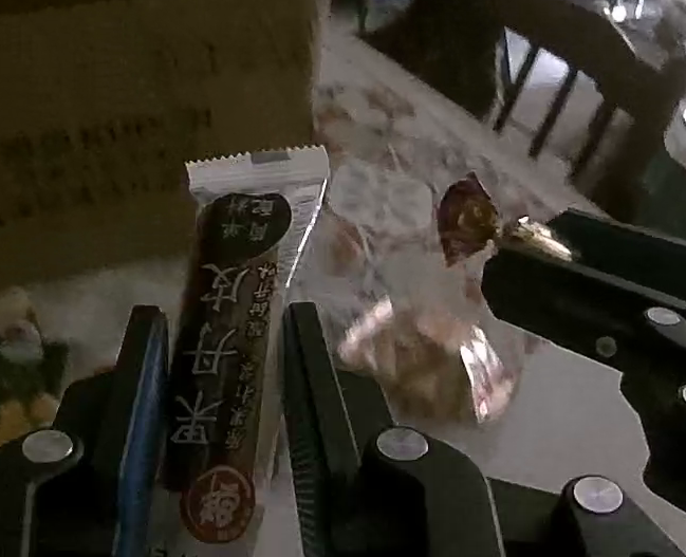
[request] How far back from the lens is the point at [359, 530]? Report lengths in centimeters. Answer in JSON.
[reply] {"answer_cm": 7.4}
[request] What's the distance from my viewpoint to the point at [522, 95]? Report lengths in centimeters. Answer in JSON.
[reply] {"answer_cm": 71.8}
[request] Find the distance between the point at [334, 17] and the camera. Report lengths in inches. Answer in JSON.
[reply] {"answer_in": 98.3}
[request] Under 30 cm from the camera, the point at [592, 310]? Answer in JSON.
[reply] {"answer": true}
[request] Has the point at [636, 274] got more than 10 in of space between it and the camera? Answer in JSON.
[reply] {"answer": false}
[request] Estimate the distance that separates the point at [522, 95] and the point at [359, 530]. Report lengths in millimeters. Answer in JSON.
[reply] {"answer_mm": 717}
